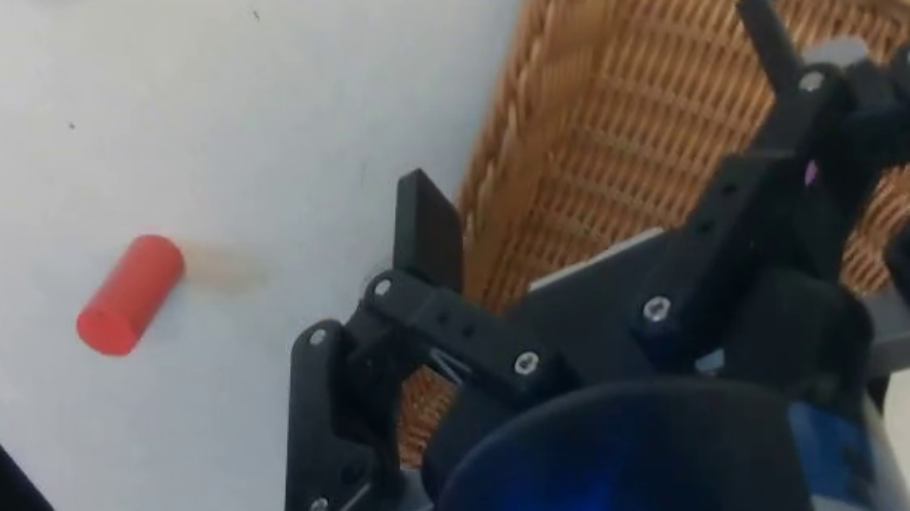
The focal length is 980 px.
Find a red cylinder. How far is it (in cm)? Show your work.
Pixel: (115, 318)
Edge pixels: (94, 349), (170, 242)
Apparent size = sqrt((170 - 94)^2 + (349 - 242)^2) = 131 px
True size ≈ 6.7 cm
Distance = focal length * true size / apparent size = 980 * 6.7 / 131 = 50.1 cm
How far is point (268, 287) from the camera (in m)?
0.511
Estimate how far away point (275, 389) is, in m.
0.555
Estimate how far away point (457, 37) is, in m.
0.415
